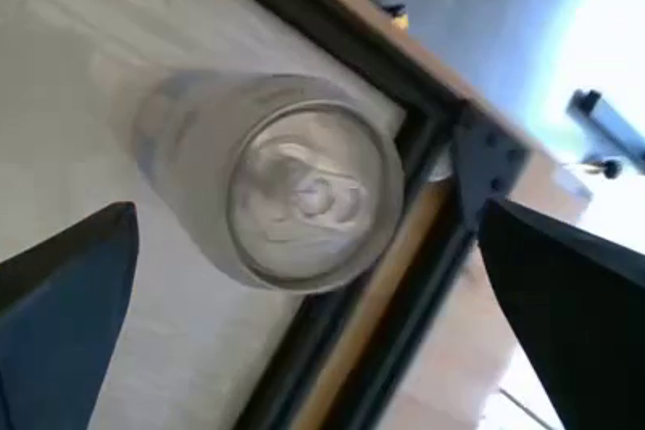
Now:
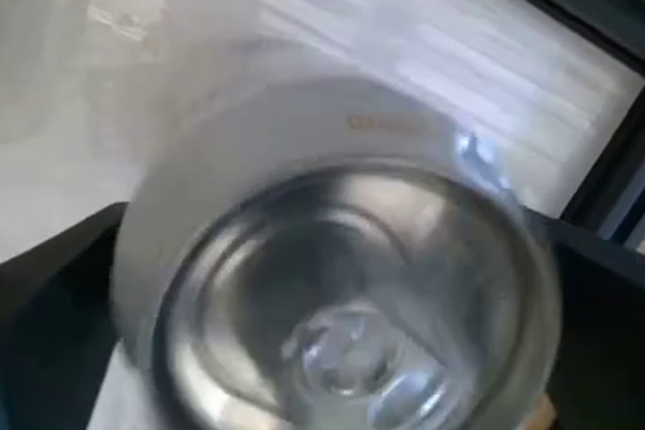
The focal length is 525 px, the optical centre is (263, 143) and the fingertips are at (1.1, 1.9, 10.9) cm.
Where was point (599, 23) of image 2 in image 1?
[372, 73]
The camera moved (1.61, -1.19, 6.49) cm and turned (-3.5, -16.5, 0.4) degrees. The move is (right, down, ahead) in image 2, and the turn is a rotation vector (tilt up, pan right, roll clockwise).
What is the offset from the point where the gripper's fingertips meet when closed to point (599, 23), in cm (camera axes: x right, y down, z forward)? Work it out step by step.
Match in image 1: (372, 73)
Lens distortion: small
Corrected for the turn = (372, 73) rotated by (3.5, 16.5, -0.4) degrees = (546, 29)
Disparity in x = 546 − 599 = -53 px
Pixels from centre = 546 − 263 = 283 px
Depth = (focal length × move right − pixels from centre × move ahead) ÷ disparity = (525 × 1.61 − 283 × 6.49) ÷ (-53) = (845.25 − 1836.67) ÷ (-53) = -991.42 ÷ (-53) = 18.7 cm
Right of the camera ≈ 12.1 cm
Down from the camera ≈ -4.3 cm
Offset = (right, down, depth) − fingertips = (12.1, -4.3, 18.7) − (1.1, 1.9, 10.9) = (11.0, -6.2, 7.8) cm
Is that point where the fingertips would close? no
